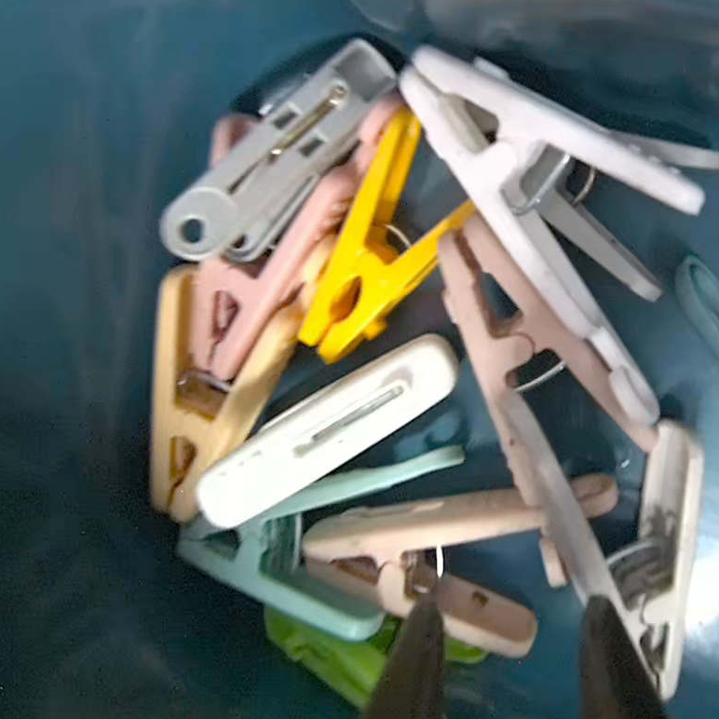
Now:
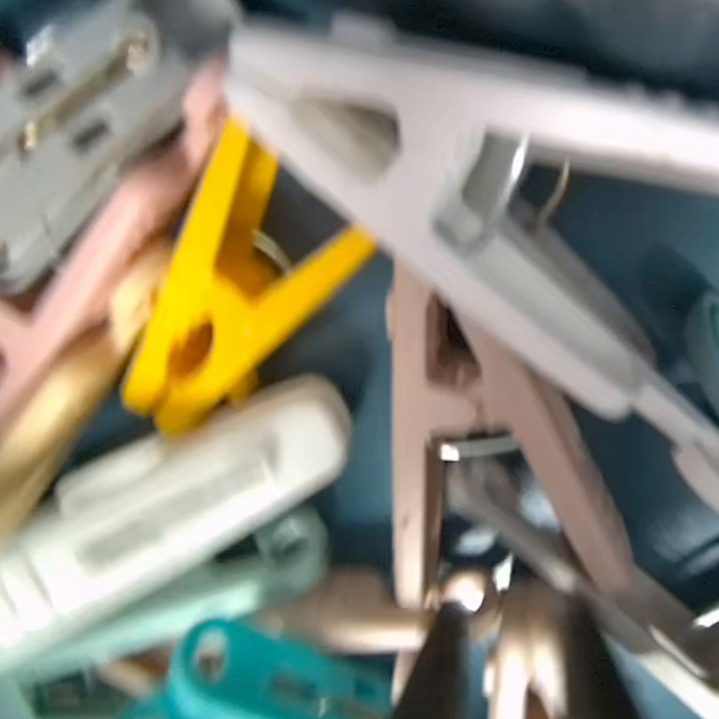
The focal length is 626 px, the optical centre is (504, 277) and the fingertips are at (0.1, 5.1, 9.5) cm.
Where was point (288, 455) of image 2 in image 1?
[417, 381]
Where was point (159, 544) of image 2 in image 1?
[335, 440]
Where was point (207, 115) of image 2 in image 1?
[373, 137]
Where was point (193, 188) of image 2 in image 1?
[357, 189]
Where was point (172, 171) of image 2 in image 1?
[348, 176]
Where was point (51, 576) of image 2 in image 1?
[271, 456]
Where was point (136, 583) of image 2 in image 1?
[322, 468]
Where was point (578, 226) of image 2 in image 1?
[602, 208]
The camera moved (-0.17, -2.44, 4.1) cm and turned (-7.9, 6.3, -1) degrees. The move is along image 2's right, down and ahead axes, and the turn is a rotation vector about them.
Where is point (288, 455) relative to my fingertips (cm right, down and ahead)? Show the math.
Match in image 1: (417, 381)
Lens distortion: small
Without the rotation = (417, 381) rotated by (7.9, -6.3, 1) degrees = (346, 293)
Disparity in y = 293 - 455 = -162 px
Pixels from centre = 293 - 277 = 16 px
Depth = (focal length * move down - pixels from centre * move ahead) / disparity = (626 * (-2.44) - 16 * 4.1) / (-162) = (-1527.44 - 65.6) / (-162) = -1593.04 / (-162) = 9.8 cm
Right of the camera: about -3.4 cm
Down from the camera: about 2.6 cm
From the fingertips = (right, down, depth) - fingertips = (-3.4, 2.6, 9.8) - (0.1, 5.1, 9.5) = (-3.5, -2.5, 0.3) cm
If I closed now, would that point be between the fingertips? no
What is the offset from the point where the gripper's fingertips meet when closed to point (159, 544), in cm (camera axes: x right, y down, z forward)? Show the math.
Match in image 1: (335, 440)
Lens distortion: small
Without the rotation = (335, 440) rotated by (7.9, -6.3, 1) degrees = (262, 351)
Disparity in y = 351 - 544 = -193 px
Pixels from centre = 351 - 277 = 74 px
Depth = (focal length * move down - pixels from centre * move ahead) / disparity = (626 * (-2.44) - 74 * 4.1) / (-193) = (-1527.44 - 303.4) / (-193) = -1830.84 / (-193) = 9.5 cm
Right of the camera: about -5.2 cm
Down from the camera: about 3.8 cm
From the fingertips = (right, down, depth) - fingertips = (-5.2, 3.8, 9.5) - (0.1, 5.1, 9.5) = (-5.3, -1.3, 0.0) cm
If I closed now, would that point be between the fingertips? no
